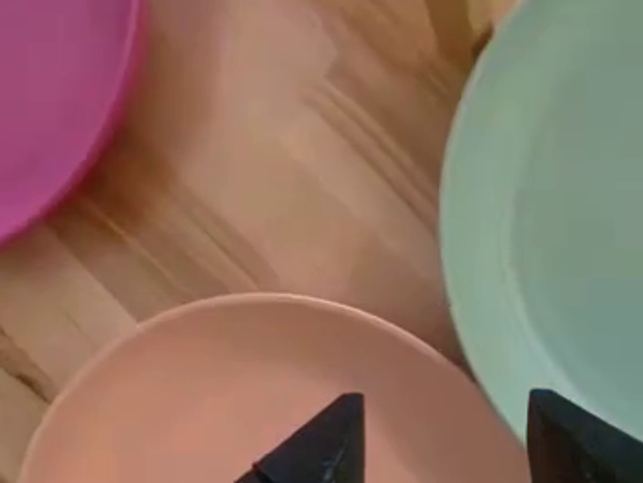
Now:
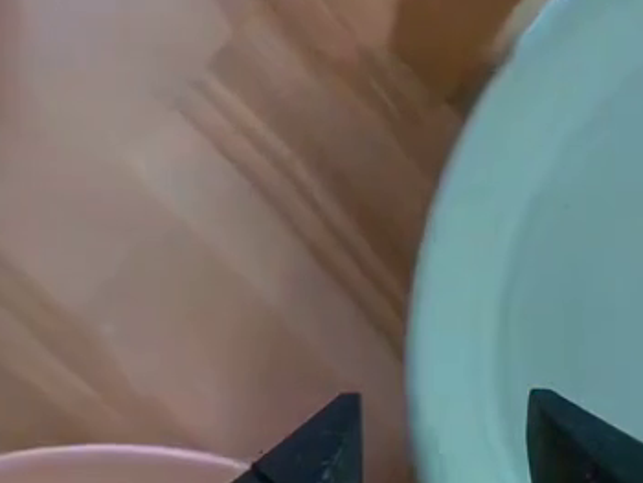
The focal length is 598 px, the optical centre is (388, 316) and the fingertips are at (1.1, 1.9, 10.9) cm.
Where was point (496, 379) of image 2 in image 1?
[512, 266]
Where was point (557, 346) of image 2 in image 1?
[556, 246]
